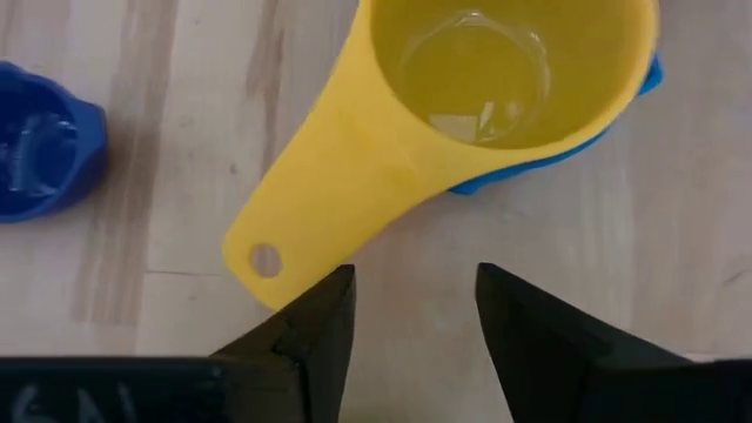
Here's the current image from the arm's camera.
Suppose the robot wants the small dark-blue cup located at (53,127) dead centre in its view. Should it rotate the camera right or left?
left
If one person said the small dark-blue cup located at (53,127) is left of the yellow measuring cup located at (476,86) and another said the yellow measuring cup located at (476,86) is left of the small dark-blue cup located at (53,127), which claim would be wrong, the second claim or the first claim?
the second claim
